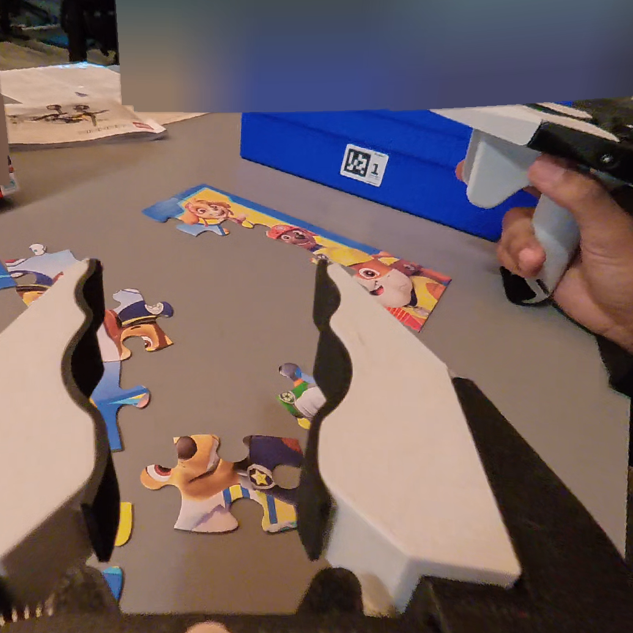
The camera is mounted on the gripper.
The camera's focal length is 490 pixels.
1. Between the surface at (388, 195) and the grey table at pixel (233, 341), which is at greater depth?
surface at (388, 195)
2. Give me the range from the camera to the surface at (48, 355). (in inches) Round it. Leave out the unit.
3
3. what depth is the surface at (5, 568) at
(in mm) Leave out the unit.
54
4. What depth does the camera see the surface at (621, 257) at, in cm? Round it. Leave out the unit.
32
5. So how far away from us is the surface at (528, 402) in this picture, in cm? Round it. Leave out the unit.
30
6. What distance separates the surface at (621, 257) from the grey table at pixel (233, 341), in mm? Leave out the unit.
224
